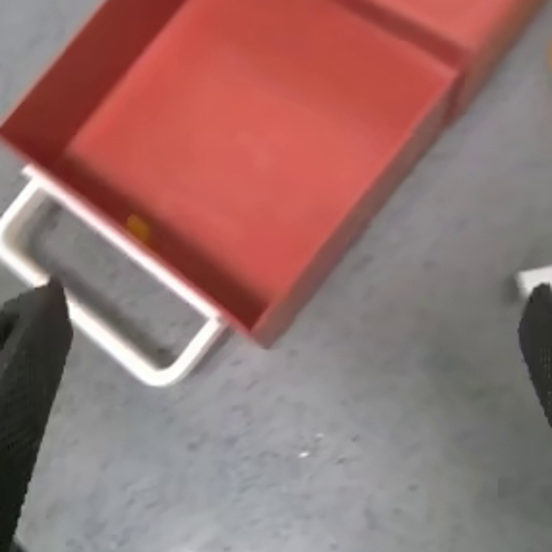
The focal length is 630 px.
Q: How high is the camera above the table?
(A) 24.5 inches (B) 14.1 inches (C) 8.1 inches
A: (B) 14.1 inches
